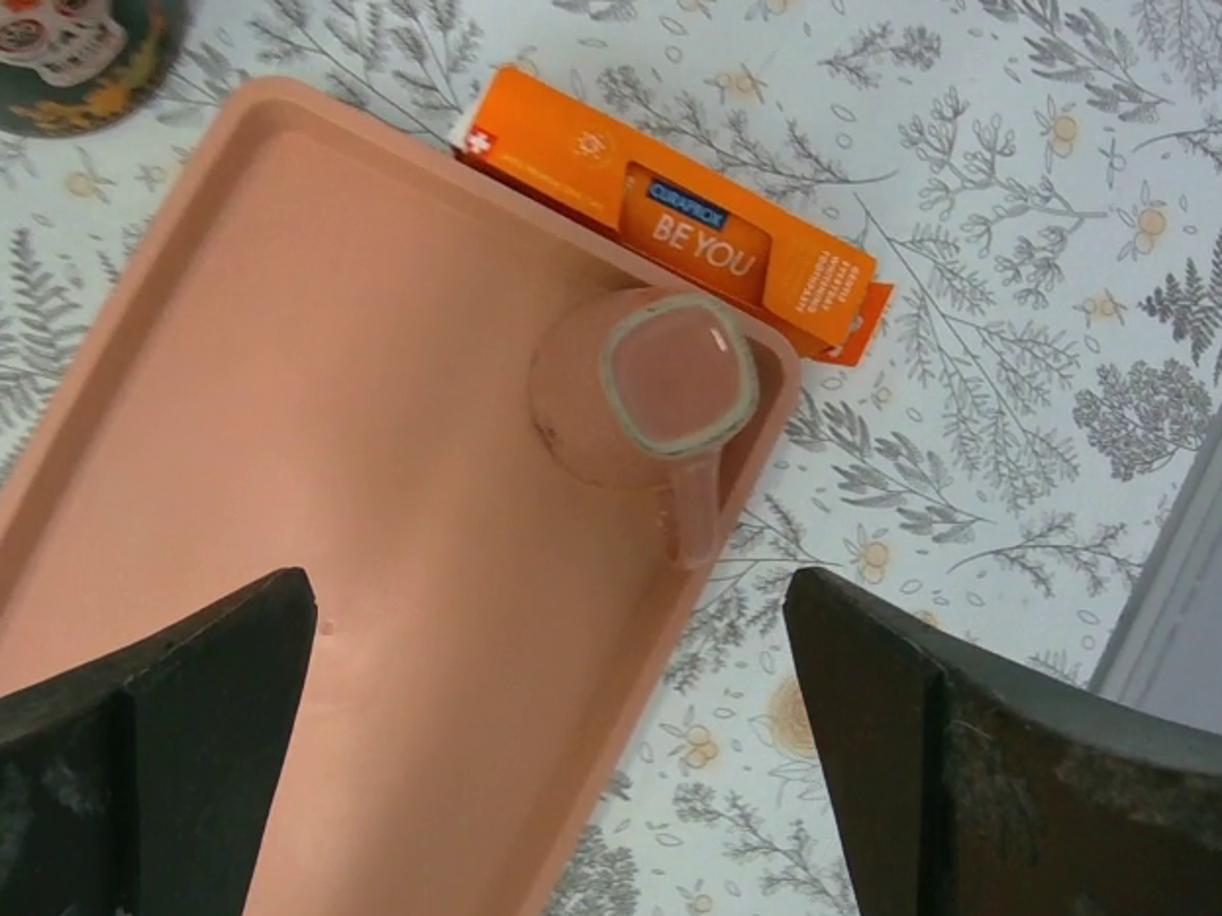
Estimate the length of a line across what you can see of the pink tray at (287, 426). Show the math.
True size: about 22.7 cm
Edges: (57, 393), (642, 705)
Size in the image = sqrt((642 - 57)^2 + (705 - 393)^2) = 663 px
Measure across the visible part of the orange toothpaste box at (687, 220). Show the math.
True size: about 17.0 cm
Edges: (479, 102), (874, 326)
Size in the image = sqrt((874 - 479)^2 + (326 - 102)^2) = 454 px
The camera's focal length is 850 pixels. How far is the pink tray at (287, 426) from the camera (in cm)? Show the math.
Depth = focal length * true size / size in the image = 850 * 22.7 / 663 = 29.1 cm
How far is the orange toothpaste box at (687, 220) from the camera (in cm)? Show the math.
Depth = focal length * true size / size in the image = 850 * 17.0 / 454 = 31.8 cm
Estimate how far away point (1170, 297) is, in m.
0.373
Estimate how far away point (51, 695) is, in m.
0.089
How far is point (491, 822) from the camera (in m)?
0.323
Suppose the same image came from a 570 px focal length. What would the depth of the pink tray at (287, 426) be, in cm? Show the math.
Depth = focal length * true size / size in the image = 570 * 22.7 / 663 = 19.5 cm
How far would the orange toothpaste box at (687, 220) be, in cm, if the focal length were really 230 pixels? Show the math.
Depth = focal length * true size / size in the image = 230 * 17.0 / 454 = 8.6 cm
